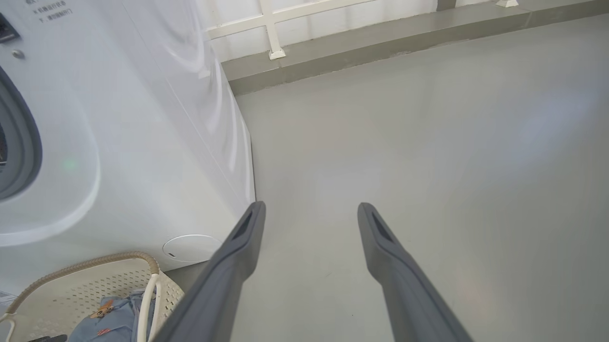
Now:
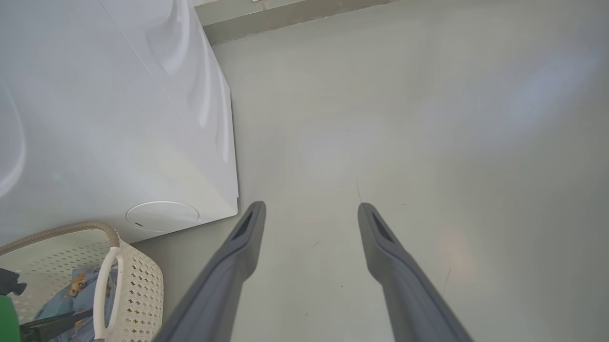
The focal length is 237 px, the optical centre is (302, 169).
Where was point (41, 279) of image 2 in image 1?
[73, 308]
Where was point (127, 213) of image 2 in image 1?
[162, 245]
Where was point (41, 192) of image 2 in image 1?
[95, 224]
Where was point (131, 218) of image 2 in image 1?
[165, 249]
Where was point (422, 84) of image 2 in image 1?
[423, 128]
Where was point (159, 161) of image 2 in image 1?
[199, 199]
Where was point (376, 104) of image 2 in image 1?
[382, 146]
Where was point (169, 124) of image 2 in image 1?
[212, 168]
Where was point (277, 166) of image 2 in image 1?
[293, 203]
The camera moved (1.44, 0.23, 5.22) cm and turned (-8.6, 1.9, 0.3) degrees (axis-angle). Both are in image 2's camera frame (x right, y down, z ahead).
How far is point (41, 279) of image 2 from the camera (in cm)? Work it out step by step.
Same point in image 1: (73, 308)
Lens distortion: too large to triangulate
Estimated depth: about 38.2 cm
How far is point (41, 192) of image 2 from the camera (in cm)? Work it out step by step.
Same point in image 1: (95, 224)
Lens distortion: too large to triangulate
Estimated depth: about 28.3 cm
